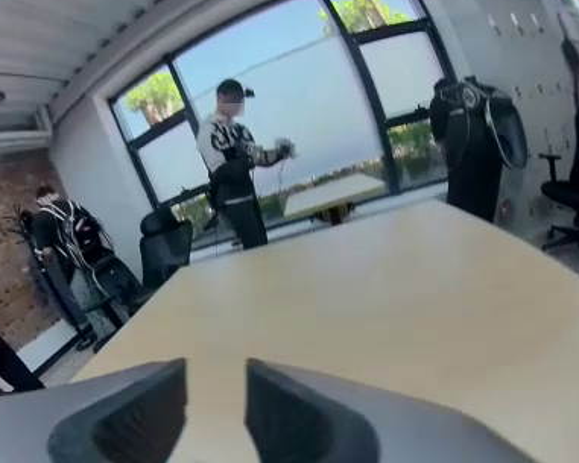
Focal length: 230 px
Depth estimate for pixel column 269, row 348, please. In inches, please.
13.4 in
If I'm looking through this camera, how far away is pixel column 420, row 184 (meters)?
2.418 m
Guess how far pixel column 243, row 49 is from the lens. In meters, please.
2.064 m
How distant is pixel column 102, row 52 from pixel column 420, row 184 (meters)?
3.603 m
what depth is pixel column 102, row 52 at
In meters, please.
1.574 m
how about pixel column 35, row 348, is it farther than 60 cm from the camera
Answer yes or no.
yes
